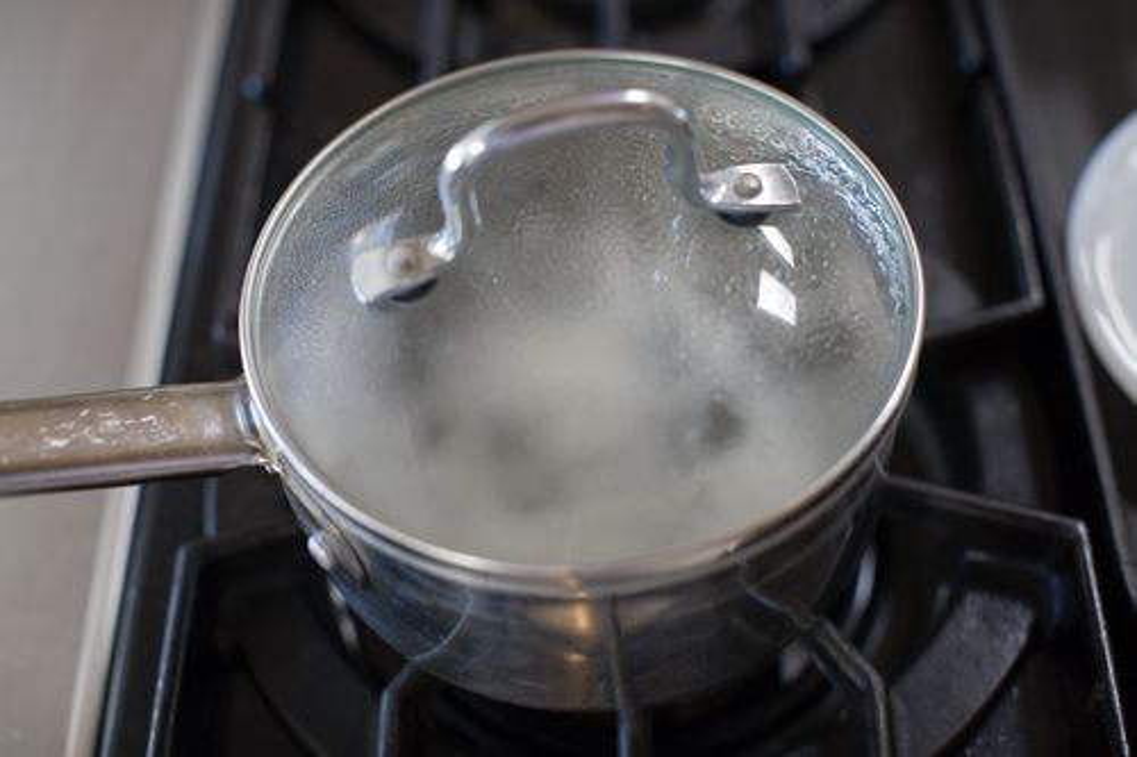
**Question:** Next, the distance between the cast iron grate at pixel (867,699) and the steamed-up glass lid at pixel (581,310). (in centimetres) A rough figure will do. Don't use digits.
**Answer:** Fourteen centimetres

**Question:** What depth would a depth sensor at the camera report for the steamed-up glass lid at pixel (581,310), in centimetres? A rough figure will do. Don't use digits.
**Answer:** Fifty-four centimetres

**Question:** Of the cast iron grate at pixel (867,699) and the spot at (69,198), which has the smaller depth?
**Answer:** The cast iron grate at pixel (867,699)

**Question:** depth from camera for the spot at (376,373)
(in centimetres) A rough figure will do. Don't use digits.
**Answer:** Fifty-one centimetres

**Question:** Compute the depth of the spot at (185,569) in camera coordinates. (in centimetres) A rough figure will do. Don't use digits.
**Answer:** Fifty-four centimetres

